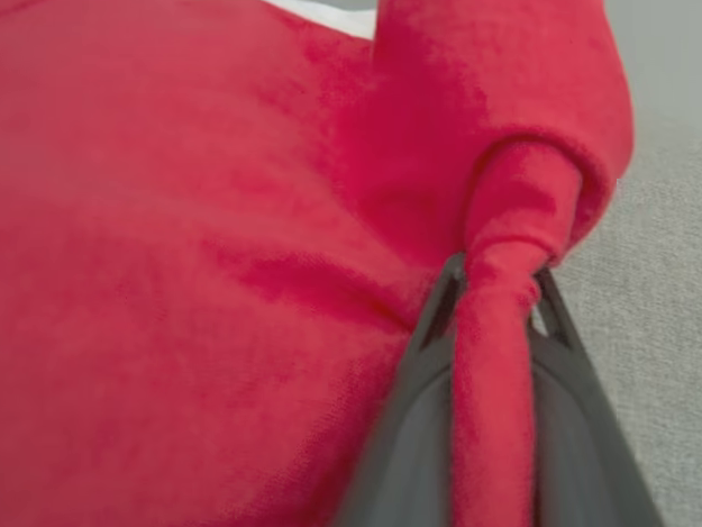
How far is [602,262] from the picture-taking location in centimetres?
19.3

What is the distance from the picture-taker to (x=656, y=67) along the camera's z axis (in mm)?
503

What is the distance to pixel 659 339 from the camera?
180 millimetres

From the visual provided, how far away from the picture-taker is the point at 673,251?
20.5 centimetres

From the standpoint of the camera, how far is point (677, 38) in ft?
1.550

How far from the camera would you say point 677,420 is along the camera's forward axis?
0.165 meters

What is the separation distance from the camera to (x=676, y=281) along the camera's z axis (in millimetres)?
196
